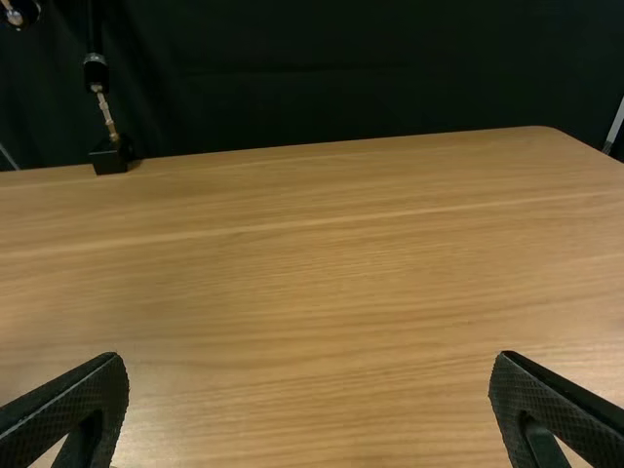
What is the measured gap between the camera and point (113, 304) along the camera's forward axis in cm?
33.1

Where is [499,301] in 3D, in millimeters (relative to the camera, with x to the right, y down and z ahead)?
(161, 55, 312)

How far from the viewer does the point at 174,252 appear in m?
0.39

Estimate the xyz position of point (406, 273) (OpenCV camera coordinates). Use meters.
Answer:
(0.092, 0.034, 0.346)

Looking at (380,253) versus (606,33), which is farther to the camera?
(606,33)

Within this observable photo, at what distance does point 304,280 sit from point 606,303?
0.819 ft

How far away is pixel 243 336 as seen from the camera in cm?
29.4

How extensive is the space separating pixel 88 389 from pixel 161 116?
2.240 ft

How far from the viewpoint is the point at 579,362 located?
260 mm

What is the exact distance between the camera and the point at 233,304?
0.32 metres

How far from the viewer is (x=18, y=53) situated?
0.59 meters

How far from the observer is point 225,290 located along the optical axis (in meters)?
0.34

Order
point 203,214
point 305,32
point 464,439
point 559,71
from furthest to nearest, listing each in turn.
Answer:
point 559,71
point 305,32
point 203,214
point 464,439

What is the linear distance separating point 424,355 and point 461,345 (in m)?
0.03

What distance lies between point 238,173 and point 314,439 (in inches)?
15.38

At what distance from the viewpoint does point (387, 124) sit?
71.3 centimetres

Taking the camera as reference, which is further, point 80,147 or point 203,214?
point 80,147

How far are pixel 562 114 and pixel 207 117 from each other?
0.68 m

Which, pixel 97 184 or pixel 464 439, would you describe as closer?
pixel 464 439

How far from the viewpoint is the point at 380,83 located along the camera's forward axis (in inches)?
26.42

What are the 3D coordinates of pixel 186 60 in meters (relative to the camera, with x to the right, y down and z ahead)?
(-0.200, -0.294, 0.631)

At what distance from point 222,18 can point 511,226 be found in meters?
0.53

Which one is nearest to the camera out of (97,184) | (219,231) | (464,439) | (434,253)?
(464,439)
